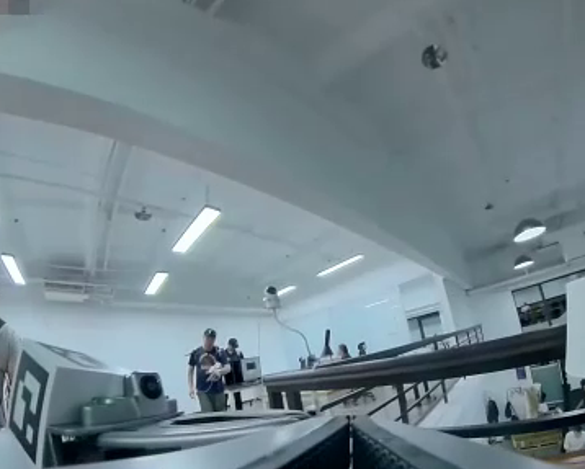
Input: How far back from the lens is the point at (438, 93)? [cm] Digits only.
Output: 237.1
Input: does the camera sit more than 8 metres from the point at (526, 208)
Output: no
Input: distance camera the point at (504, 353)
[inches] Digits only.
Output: 15.4
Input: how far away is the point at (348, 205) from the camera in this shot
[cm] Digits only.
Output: 218.9
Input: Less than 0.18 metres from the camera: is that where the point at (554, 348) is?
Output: no
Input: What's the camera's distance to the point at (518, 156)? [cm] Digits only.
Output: 284.9
